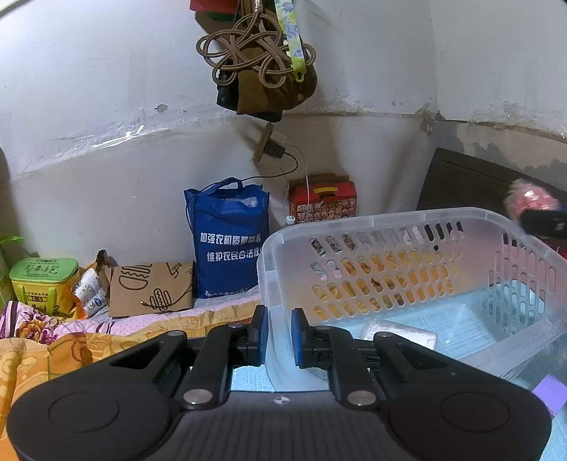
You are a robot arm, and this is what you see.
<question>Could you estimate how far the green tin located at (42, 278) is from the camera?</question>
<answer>The depth is 25.4in.</answer>
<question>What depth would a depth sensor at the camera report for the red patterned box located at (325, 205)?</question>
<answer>It's 40.8in away.</answer>
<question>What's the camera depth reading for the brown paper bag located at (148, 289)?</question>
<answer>It's about 33.3in away.</answer>
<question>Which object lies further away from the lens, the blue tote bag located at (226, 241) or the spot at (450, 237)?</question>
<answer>The blue tote bag located at (226, 241), I'd say.</answer>
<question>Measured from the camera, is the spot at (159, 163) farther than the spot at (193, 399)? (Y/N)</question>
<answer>Y</answer>
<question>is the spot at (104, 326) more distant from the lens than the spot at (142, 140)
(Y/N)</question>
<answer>N</answer>
